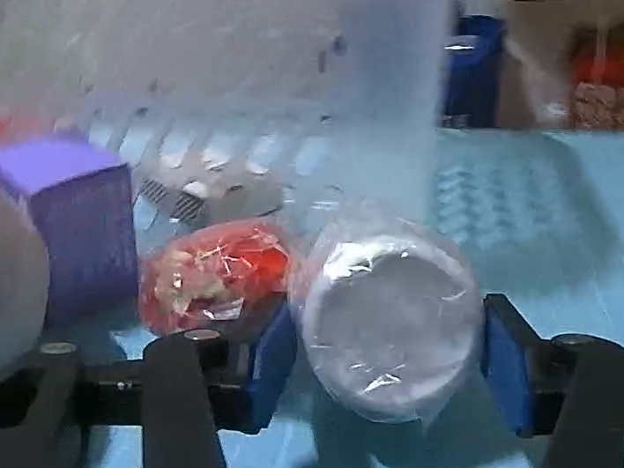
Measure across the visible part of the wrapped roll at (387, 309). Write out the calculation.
True span ≈ 3.8 cm
Opposite edges: (321, 385), (447, 242)
Apparent span = √((447 - 321)² + (385 - 242)²) = 191 px
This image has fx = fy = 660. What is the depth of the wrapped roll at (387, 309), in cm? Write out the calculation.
Depth = focal length × true span / apparent span = 660 × 3.8 / 191 = 13.1 cm
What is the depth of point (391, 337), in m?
0.123
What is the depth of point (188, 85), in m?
0.206
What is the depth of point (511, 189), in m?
0.316
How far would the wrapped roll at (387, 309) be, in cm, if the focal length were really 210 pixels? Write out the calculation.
Depth = focal length × true span / apparent span = 210 × 3.8 / 191 = 4.2 cm
